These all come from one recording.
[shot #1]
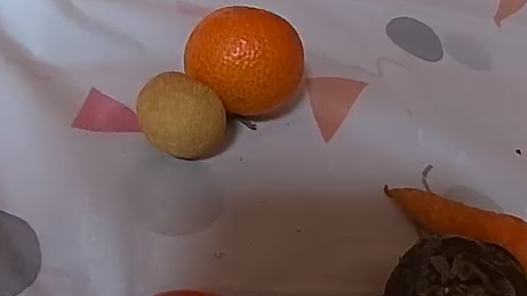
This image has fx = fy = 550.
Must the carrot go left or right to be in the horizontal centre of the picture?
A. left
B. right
A
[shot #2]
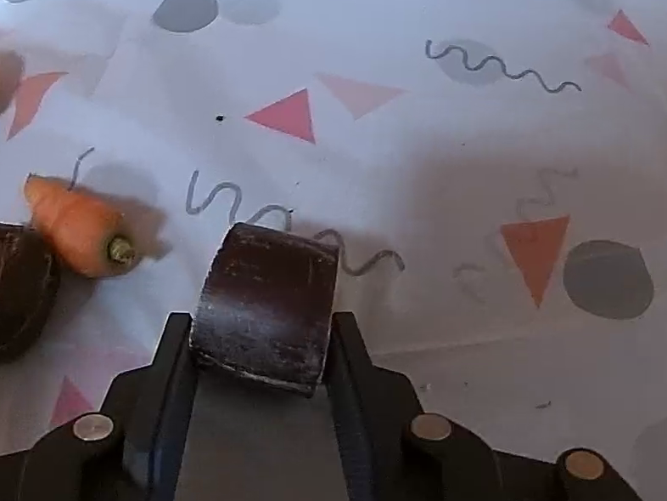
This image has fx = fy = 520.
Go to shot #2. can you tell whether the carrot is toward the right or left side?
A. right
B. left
B
